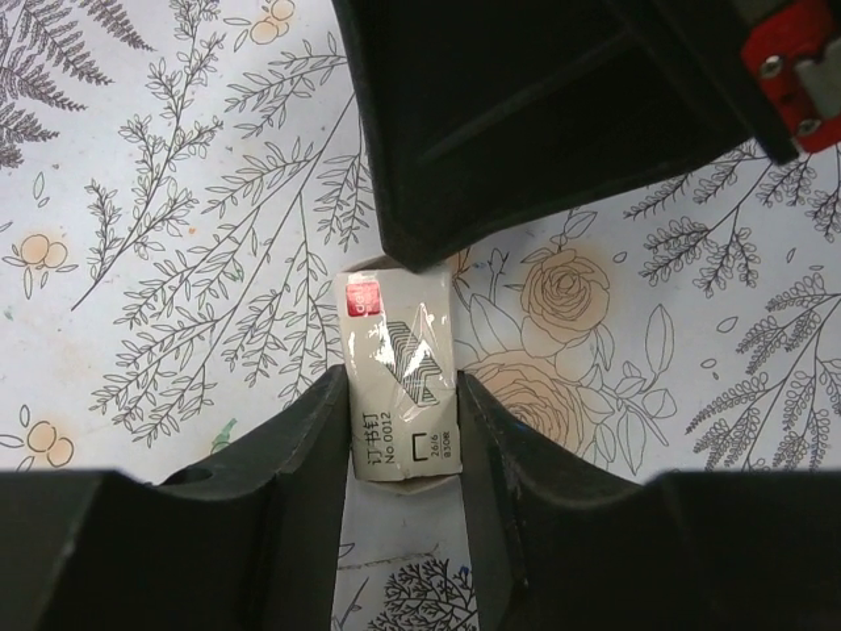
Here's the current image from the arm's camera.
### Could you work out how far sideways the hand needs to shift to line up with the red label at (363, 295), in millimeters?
left 11 mm

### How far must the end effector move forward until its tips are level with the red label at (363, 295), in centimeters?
0.9 cm

